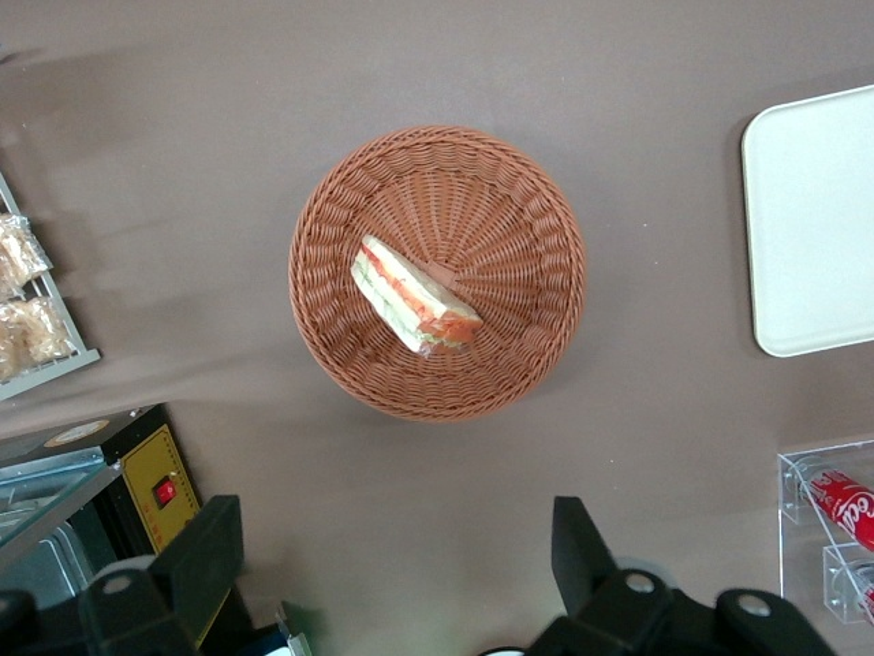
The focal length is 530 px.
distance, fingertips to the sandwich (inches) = 12.6
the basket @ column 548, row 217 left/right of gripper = right
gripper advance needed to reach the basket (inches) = 14.9
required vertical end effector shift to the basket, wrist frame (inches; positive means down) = -4.2
